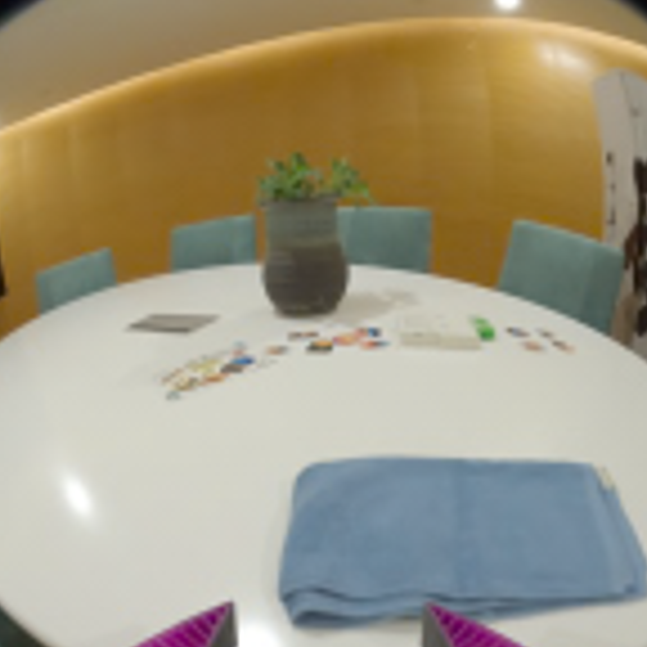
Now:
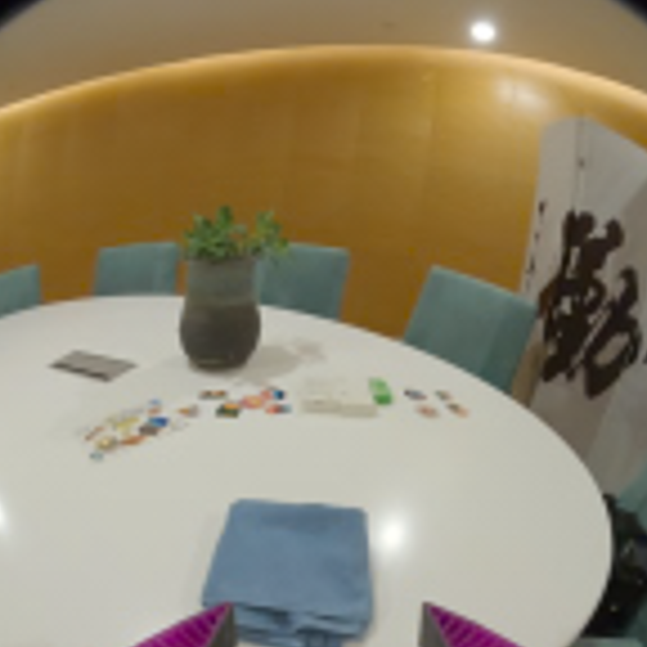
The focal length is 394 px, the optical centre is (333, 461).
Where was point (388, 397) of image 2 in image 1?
[491, 332]
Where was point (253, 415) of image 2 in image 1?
[348, 351]
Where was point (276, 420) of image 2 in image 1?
[372, 353]
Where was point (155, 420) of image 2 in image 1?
[239, 359]
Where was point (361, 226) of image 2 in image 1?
[438, 192]
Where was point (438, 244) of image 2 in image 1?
[516, 206]
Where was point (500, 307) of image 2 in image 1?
[589, 256]
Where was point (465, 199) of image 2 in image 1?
[535, 160]
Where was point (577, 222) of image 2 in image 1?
[645, 169]
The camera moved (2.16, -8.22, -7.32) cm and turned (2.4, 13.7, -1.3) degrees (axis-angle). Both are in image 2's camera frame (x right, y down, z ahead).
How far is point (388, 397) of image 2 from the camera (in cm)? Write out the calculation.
Same point in image 1: (491, 332)
Lens distortion: too large to triangulate
Depth ≈ 86.2 cm
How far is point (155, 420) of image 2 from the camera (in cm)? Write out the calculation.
Same point in image 1: (239, 359)
Lens distortion: too large to triangulate
Depth ≈ 72.0 cm
